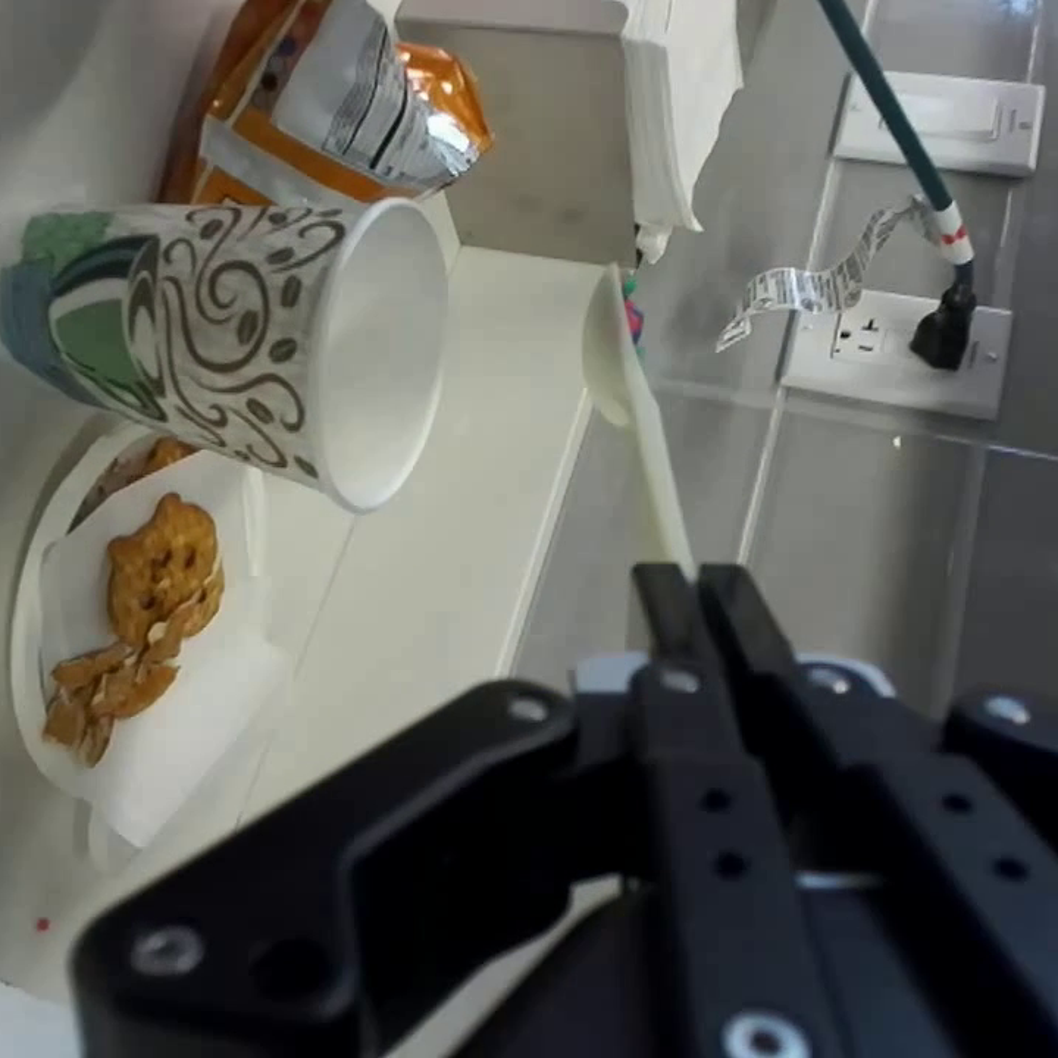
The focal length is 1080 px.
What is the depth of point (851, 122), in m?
0.659
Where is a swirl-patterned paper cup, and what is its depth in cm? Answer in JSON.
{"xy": [225, 321], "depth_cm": 27.1}
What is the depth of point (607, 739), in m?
0.125
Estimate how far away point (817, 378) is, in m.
0.589
